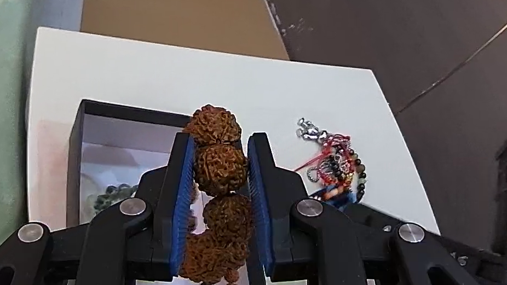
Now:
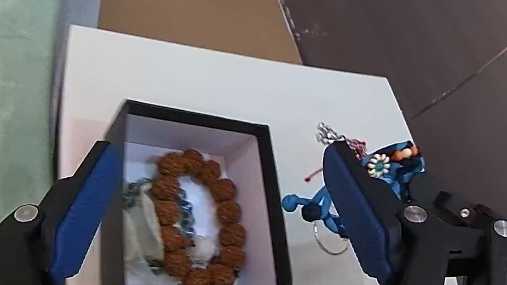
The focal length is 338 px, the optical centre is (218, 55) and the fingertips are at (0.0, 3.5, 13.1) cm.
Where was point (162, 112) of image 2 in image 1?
[122, 111]
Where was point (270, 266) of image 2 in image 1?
[243, 271]
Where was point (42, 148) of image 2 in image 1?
[10, 153]
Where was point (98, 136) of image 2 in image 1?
[64, 138]
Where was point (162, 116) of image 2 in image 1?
[122, 115]
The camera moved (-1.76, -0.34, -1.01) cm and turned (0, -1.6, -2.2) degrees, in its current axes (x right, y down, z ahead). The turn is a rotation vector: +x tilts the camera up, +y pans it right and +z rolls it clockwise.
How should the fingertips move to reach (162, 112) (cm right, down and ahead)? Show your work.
Same point in image 1: (122, 111)
Lens distortion: small
Corrected for the turn = (122, 111) rotated by (0, 1.6, 2.2) degrees = (130, 107)
Disparity in x = 130 − 162 = -32 px
Pixels from centre = 130 − 218 = -88 px
Depth = (focal length × move right − pixels from centre × move ahead) / disparity = (338 × (-1.76) − (-88) × (-1.01)) / (-32) = (-594.88 − 88.88) / (-32) = -683.76 / (-32) = 21.4 cm
Right of the camera = (x − centre x) × depth / focal length = (162 − 218) × 21.4 / 338 = -3.5 cm
Down from the camera = (y − centre y) × depth / focal length = (112 − 55) × 21.4 / 338 = 3.6 cm
Offset = (right, down, depth) − fingertips = (-3.5, 3.6, 21.4) − (0.0, 3.5, 13.1) = (-3.5, 0.1, 8.3) cm
Between the fingers? no
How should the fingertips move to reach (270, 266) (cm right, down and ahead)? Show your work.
Same point in image 1: (243, 271)
Lens distortion: too large to triangulate
Depth by eye ≈ 18.4 cm
Right of the camera ≈ 3.3 cm
Down from the camera ≈ 13.5 cm
Offset = (right, down, depth) − fingertips = (3.3, 13.5, 18.4) − (0.0, 3.5, 13.1) = (3.3, 10.0, 5.3) cm
Between the fingers? no
